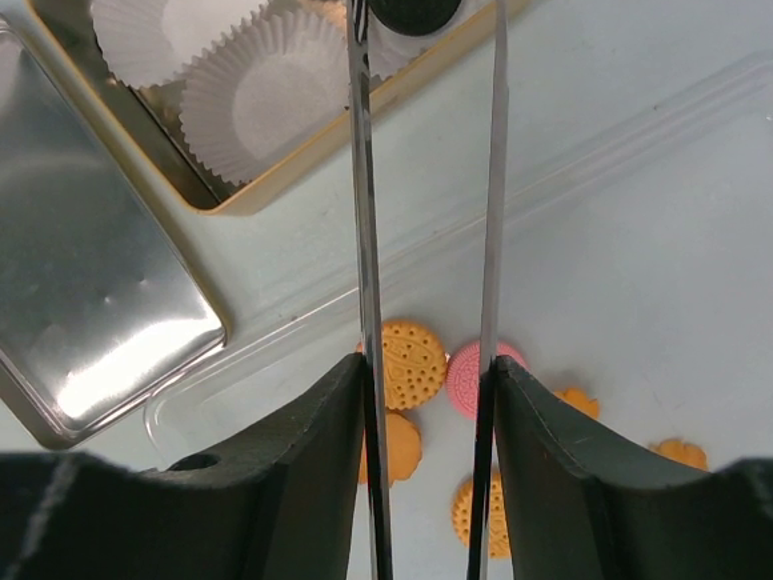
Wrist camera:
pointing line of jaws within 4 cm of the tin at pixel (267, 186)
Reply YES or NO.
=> NO
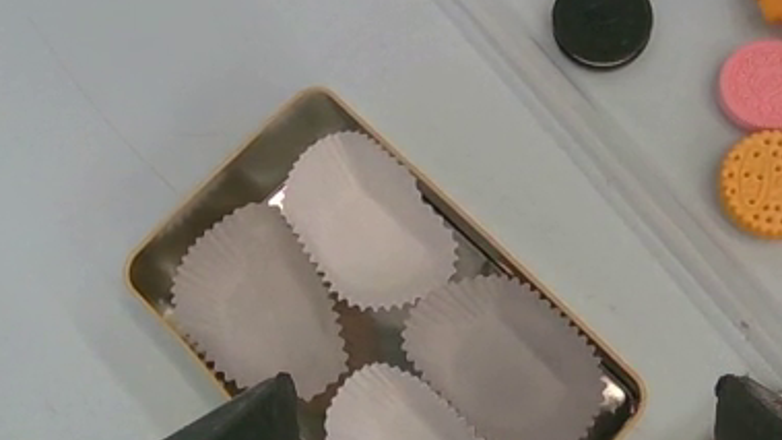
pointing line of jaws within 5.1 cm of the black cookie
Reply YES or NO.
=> NO
